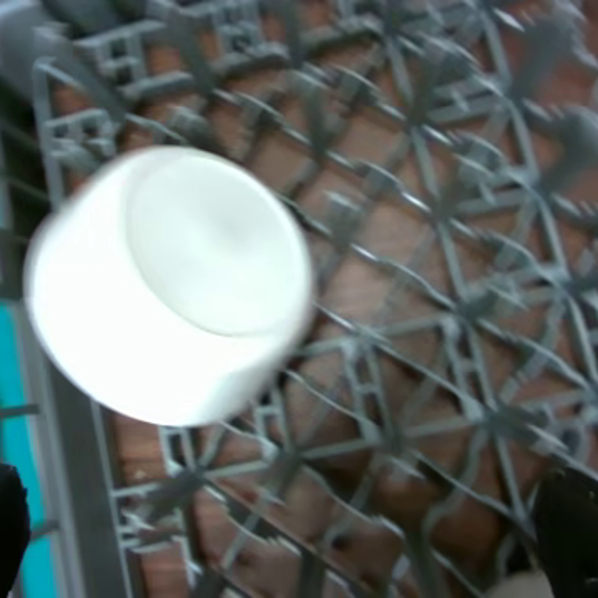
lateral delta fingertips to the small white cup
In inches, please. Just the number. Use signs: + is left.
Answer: 1.5
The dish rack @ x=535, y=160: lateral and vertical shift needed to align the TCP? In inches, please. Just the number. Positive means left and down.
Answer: (-5.2, -0.7)
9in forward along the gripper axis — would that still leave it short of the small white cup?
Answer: no
